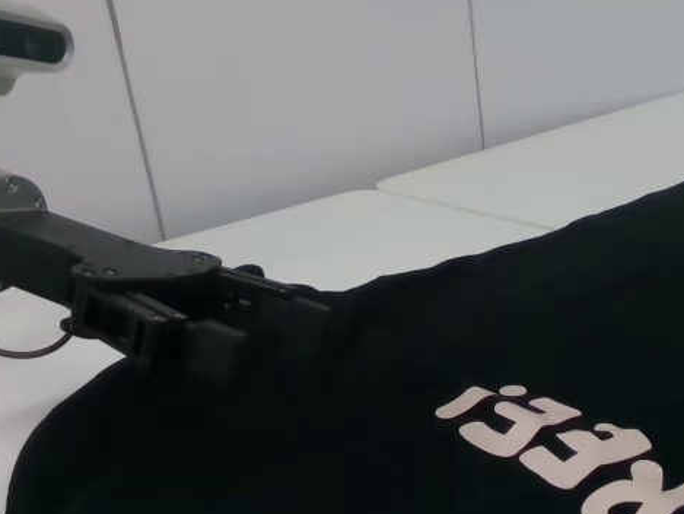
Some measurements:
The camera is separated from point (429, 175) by 95.4 cm.
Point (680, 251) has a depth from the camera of 60.2 cm.
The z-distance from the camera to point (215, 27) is 89.3 cm.
